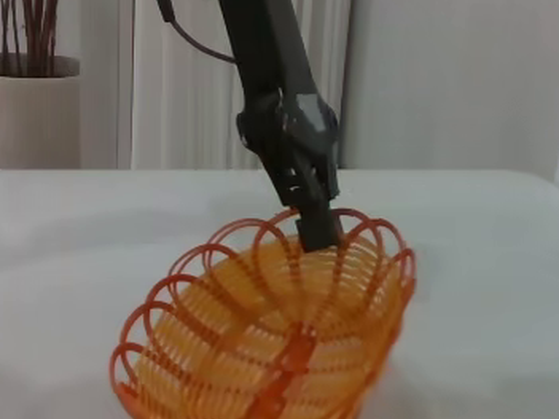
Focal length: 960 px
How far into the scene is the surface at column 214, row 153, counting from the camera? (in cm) 165.4 cm
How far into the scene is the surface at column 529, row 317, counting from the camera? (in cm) 62.5 cm
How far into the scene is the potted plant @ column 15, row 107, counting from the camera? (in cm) 224.3 cm
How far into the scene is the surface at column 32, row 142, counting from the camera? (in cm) 227.0 cm
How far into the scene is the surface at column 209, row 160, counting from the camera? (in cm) 166.1 cm
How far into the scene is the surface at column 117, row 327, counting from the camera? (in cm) 57.0 cm
